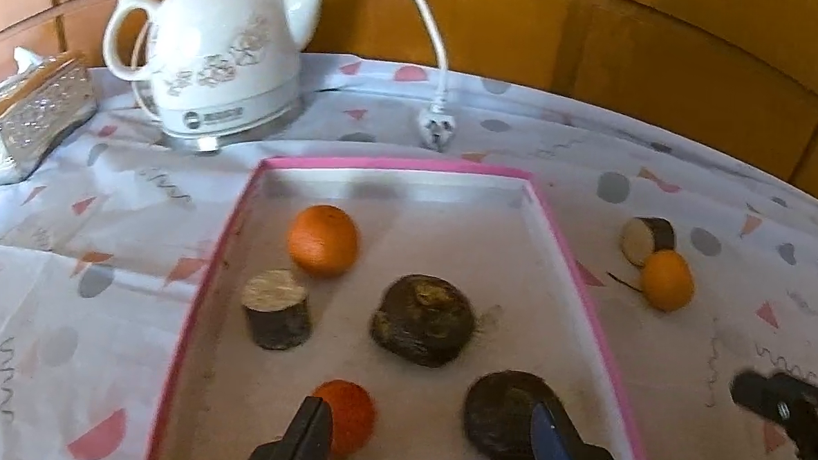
In this image, the depth of the small orange at (323, 239) is roughly 21 cm.
From where the picture was taken, the white floral kettle is about 27 cm away.
The small orange at (323, 239) is approximately 4 cm in width.
